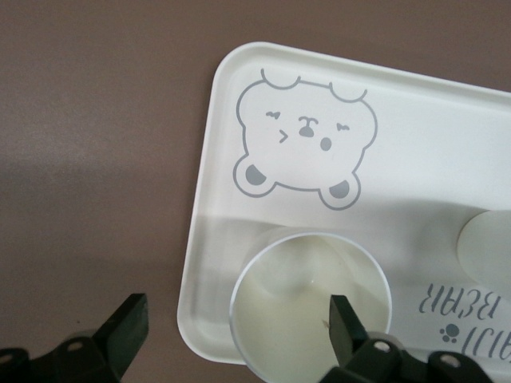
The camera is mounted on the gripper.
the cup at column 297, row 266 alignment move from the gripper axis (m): right by 0.039; up by 0.004
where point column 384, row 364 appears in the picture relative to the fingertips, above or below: below
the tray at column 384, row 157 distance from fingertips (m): 0.152
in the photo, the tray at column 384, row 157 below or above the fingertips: above
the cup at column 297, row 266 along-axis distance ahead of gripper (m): 0.062
